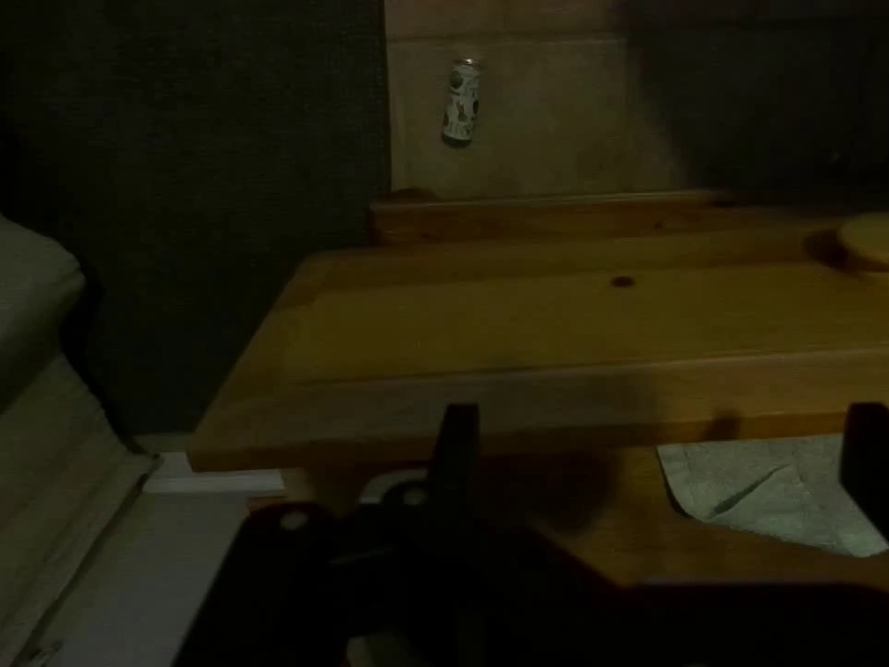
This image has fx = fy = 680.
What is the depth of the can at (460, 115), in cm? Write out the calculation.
True span ≈ 11.4 cm
Endpoints: (456, 148), (468, 58)
Apparent span = √((468 − 456)² + (148 − 58)²) = 91 px
Depth = focal length × true span ÷ apparent span = 680 × 11.4 ÷ 91 = 85.2 cm
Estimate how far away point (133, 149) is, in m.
0.913
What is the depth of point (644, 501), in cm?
42.9
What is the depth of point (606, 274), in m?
0.300
